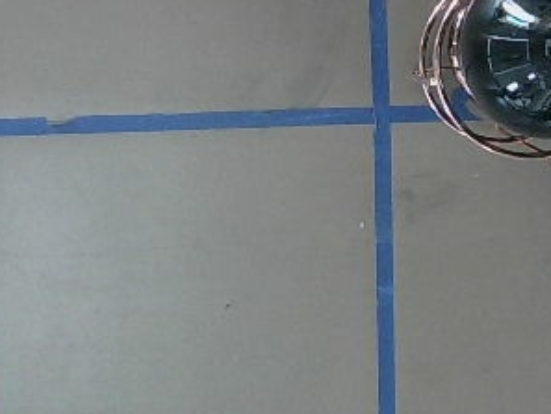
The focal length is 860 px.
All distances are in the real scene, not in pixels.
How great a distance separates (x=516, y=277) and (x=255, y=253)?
0.154 m

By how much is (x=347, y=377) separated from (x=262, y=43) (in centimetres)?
20.3

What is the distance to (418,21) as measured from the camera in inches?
18.62

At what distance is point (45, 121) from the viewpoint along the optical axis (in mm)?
499

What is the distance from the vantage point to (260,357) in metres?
0.520

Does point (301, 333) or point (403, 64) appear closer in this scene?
point (403, 64)

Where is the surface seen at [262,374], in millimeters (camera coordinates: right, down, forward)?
(-7, 98, 522)

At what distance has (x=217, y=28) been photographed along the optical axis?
482 mm

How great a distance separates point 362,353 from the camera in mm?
516

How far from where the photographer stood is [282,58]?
0.483 metres

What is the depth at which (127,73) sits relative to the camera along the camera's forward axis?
0.490m

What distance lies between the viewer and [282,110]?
0.489 m

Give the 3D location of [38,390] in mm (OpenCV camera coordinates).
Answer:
(-137, 106, 533)

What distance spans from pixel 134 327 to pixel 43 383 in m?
0.063

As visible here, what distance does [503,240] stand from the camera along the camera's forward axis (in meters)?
0.496

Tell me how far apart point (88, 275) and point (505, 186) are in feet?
0.810

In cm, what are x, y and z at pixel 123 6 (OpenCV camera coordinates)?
(-8.5, -11.2, 48.3)

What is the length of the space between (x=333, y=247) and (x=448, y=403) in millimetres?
118

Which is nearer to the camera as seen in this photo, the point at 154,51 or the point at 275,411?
the point at 154,51

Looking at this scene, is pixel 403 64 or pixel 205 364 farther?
pixel 205 364

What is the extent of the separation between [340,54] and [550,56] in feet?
0.647
